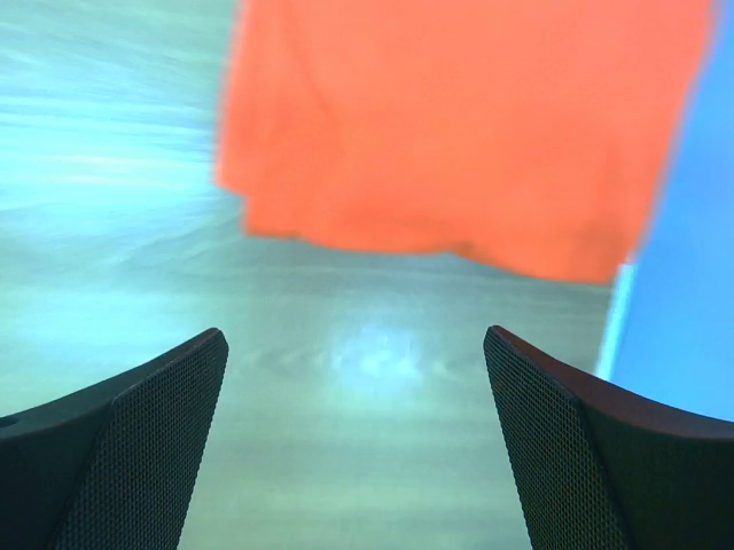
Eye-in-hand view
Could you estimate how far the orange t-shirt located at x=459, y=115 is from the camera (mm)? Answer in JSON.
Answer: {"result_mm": 265}
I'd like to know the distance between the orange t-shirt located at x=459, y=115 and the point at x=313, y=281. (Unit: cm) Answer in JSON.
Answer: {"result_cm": 13.2}
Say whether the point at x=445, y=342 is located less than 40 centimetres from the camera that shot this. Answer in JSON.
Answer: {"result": true}
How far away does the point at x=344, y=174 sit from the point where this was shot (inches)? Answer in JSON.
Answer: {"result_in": 10.5}
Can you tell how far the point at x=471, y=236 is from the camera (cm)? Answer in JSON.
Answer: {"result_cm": 28.1}
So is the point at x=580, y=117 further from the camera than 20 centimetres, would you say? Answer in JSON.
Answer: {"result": true}
